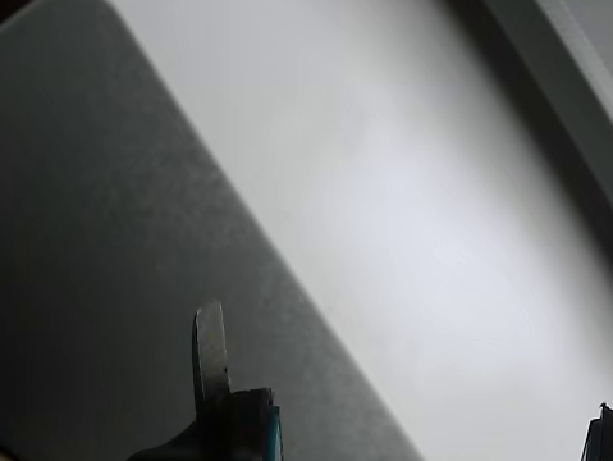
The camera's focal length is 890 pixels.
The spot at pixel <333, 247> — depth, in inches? 10.2
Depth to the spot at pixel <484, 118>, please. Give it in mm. 260
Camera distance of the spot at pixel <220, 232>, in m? 0.254
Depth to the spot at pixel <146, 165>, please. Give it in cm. 25.1
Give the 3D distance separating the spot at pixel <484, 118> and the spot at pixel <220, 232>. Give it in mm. 85
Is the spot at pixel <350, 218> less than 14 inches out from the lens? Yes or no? yes
